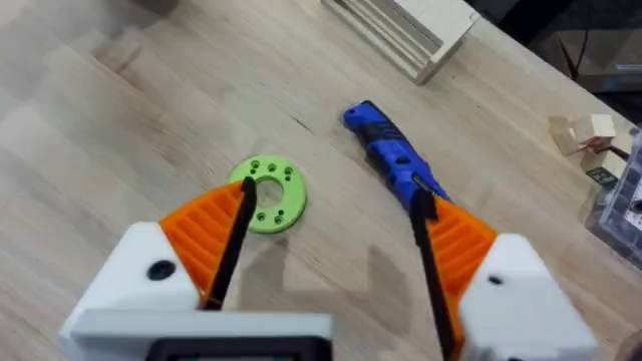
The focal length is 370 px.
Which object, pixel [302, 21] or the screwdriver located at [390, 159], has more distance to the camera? pixel [302, 21]
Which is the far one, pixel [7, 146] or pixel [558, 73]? pixel [558, 73]
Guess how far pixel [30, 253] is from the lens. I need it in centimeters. 37.5
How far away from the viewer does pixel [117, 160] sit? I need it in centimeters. 41.3
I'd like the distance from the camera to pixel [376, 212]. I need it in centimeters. 44.3
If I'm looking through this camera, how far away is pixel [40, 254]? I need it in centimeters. 37.6
